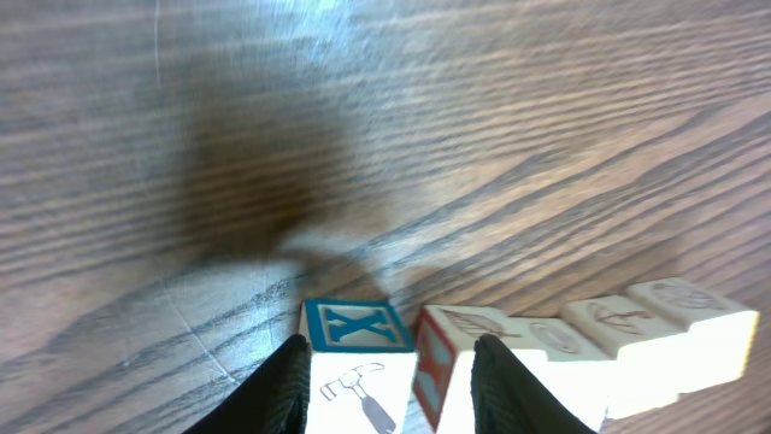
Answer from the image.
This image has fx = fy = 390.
The forward distance from the fingertips along the gripper's axis to the hammer-marked block at (639, 338) is 3.0 cm.
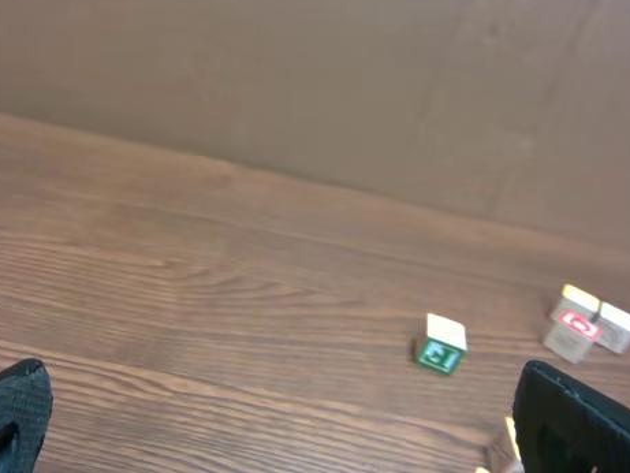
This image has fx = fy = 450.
The forward distance from the fingertips along the gripper's axis to the block at (443, 349) is 19.2 cm.
